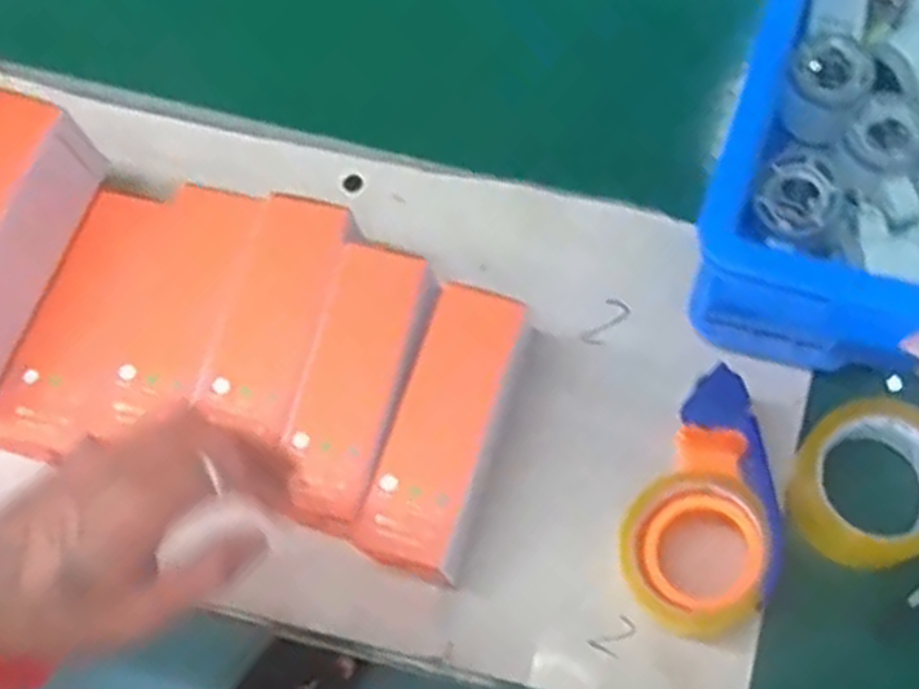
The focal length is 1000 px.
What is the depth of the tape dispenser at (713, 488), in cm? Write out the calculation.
Edge pixels: (747, 388), (636, 602)
True size ≈ 15.0 cm
Apparent size = √((747 − 636)² + (602 − 388)²) = 241 px
Depth = focal length × true size ÷ apparent size = 1000 × 15.0 ÷ 241 = 62.2 cm
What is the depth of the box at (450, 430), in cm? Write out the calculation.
Edge pixels: (488, 291), (397, 568)
True size ≈ 18.5 cm
Apparent size = √((488 − 397)² + (568 − 291)²) = 292 px
Depth = focal length × true size ÷ apparent size = 1000 × 18.5 ÷ 292 = 63.4 cm
